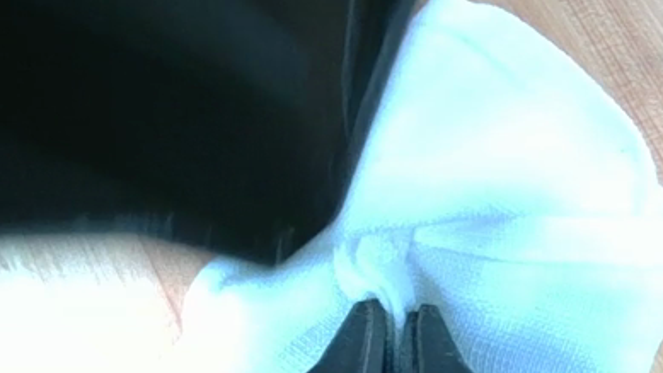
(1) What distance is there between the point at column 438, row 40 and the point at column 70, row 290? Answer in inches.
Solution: Looks like 3.8 in.
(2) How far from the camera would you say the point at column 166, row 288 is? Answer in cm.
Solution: Its depth is about 15.8 cm.
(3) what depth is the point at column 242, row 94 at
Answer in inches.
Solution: 6.5 in, roughly.
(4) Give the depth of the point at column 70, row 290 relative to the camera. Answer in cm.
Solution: That's 15.7 cm.
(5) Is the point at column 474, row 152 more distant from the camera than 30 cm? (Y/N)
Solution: N
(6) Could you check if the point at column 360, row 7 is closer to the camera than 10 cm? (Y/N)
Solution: N
